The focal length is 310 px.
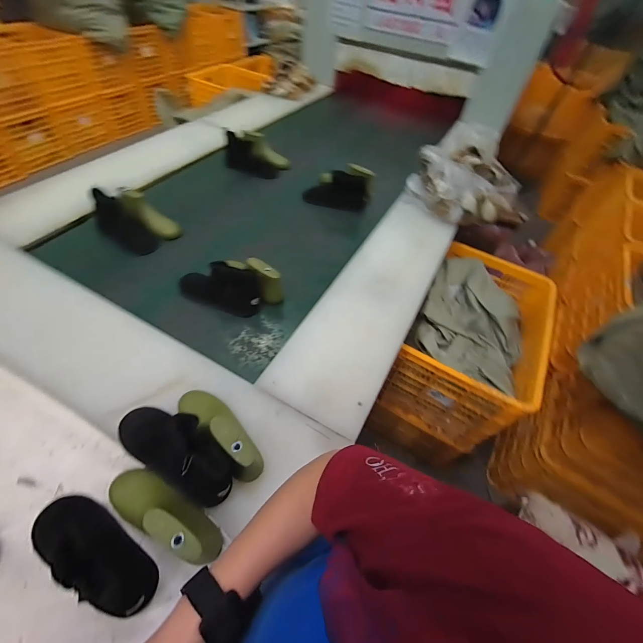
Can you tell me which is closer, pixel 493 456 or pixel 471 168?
pixel 471 168

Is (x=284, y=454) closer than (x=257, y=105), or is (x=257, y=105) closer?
(x=284, y=454)

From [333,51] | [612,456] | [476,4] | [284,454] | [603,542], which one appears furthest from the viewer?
[333,51]

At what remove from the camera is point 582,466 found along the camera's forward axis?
3.163 ft

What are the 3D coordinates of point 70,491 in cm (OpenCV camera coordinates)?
(-42.2, 28.5, 51.7)

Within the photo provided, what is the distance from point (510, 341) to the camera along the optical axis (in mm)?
1074

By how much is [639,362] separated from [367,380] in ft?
2.141

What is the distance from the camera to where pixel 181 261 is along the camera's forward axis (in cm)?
98.3

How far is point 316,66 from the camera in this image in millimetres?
1917

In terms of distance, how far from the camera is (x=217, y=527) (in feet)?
1.641

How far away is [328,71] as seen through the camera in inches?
75.13

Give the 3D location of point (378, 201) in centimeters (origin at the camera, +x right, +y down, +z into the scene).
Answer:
(28.6, -60.9, 155.3)

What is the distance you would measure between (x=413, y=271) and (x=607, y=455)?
0.819 m

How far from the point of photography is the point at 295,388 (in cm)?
66.6

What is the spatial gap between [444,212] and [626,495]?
1.043 m

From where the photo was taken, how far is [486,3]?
148.3 cm

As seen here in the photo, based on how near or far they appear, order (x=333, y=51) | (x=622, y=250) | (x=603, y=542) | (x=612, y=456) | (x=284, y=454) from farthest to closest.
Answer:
(x=333, y=51) > (x=622, y=250) > (x=612, y=456) > (x=603, y=542) > (x=284, y=454)

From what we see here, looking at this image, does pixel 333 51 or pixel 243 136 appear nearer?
pixel 243 136

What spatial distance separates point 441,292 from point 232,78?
2237 mm

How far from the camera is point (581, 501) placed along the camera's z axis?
1069 mm

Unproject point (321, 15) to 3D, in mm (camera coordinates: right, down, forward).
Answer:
(-1, -1745, 1753)

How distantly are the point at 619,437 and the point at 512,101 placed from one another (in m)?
1.644

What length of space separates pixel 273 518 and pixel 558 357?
1413 mm
